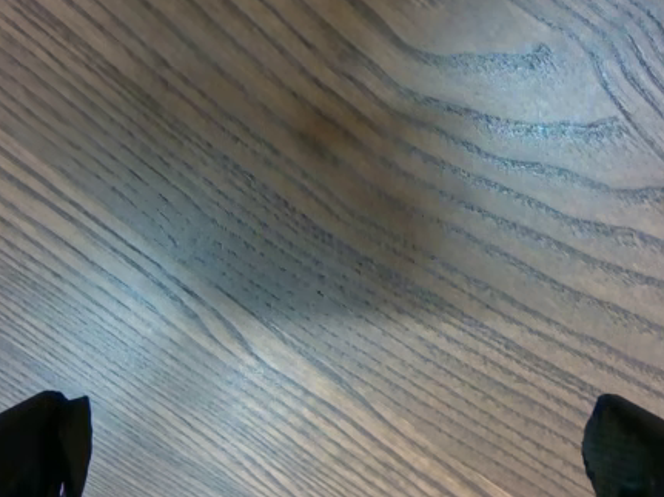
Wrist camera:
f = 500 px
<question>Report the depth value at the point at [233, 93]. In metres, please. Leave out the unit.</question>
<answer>0.145</answer>
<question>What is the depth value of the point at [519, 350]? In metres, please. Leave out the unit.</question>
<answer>0.173</answer>
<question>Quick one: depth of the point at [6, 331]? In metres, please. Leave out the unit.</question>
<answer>0.180</answer>
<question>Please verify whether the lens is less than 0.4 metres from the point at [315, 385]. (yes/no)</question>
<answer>Yes</answer>
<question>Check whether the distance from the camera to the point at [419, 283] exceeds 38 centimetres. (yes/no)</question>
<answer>No</answer>
